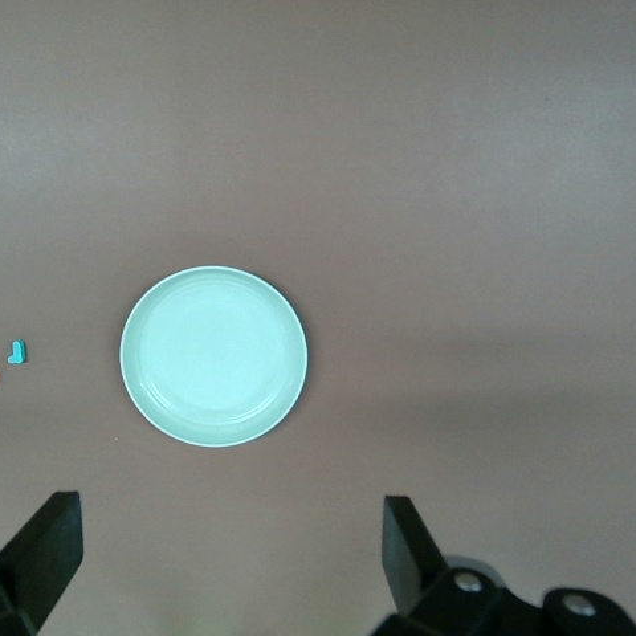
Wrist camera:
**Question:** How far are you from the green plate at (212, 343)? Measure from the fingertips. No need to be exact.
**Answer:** 16 in

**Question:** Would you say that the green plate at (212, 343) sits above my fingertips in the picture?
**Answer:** yes

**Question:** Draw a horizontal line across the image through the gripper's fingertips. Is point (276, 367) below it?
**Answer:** no

